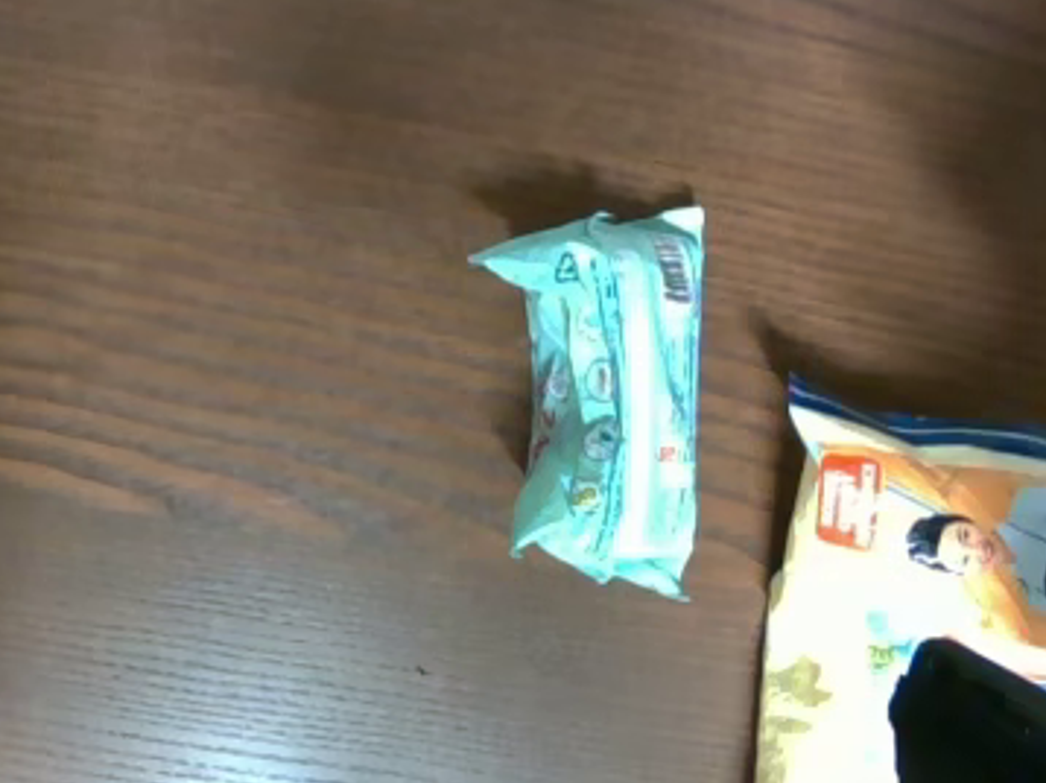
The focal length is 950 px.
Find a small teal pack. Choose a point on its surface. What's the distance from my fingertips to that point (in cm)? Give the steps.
Where the fingertips would meet: at (418, 696), depth ≈ 9.5 cm
Small teal pack: at (606, 273), depth ≈ 28.1 cm
Forward = object depth - fingertip depth = 28.1 - 9.5 = 18.6 cm
Right of the fingertips ≈ 5.3 cm
Down from the fingertips ≈ -6.0 cm
Straight-line distance = sqrt(forward^2 + right^2 + down^2) = sqrt(18.6^2 + 5.3^2 + (-6.0)^2) = 20.2 cm
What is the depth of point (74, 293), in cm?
31.4
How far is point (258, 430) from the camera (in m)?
0.315
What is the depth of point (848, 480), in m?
0.292
